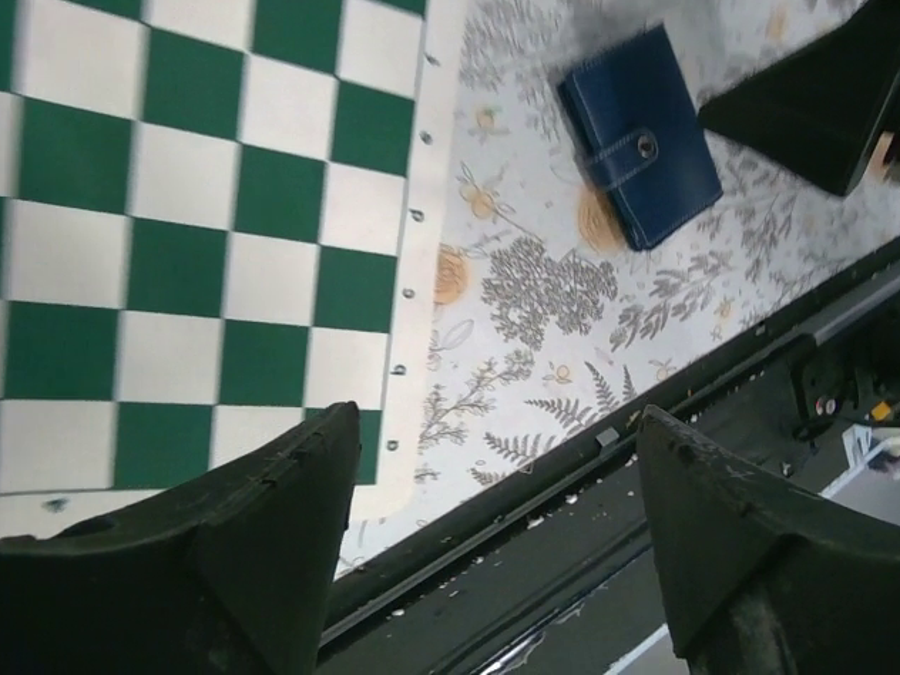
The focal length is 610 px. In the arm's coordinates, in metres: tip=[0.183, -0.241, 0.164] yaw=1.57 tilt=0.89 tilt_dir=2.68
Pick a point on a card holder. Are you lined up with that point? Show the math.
Card holder: at (623, 91)
Going straight down, the gripper lands at: (339, 351)
Offset right in the picture ≈ 0.146 m
Offset up in the picture ≈ 0.130 m
Picture right, in the arm's axes = (cos(yaw), sin(yaw)) = (cos(1.57), sin(1.57)) = (0.001, 1.000)
Picture up, in the arm's axes = (-sin(yaw), cos(yaw)) = (-1.000, 0.001)
Move = offset right × picture right + offset up × picture up = 0.146 × (0.001, 1.000) + 0.130 × (-1.000, 0.001) = (-0.130, 0.146) m
Target = tip + move = (0.183, -0.241) + (-0.130, 0.146) = (0.053, -0.095) m
Length of the move = √((-0.130)² + 0.146²) = 0.195 m
Lined up (within 0.02 m)? 0.195 ≥ 0.02, so no
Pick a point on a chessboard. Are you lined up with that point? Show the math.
Chessboard: at (174, 147)
Going straight down, the gripper lands at: (339, 351)
Offset right in the picture ≈ -0.064 m
Offset up in the picture ≈ 0.085 m
Picture right, in the arm's axes = (cos(yaw), sin(yaw)) = (cos(1.57), sin(1.57)) = (0.001, 1.000)
Picture up, in the arm's axes = (-sin(yaw), cos(yaw)) = (-1.000, 0.001)
Move = offset right × picture right + offset up × picture up = -0.064 × (0.001, 1.000) + 0.085 × (-1.000, 0.001) = (-0.085, -0.064) m
Target = tip + move = (0.183, -0.241) + (-0.085, -0.064) = (0.098, -0.305) m
Length of the move = √((-0.085)² + (-0.064)²) = 0.106 m
Lined up (within 0.02 m)? 0.106 ≥ 0.02, so no
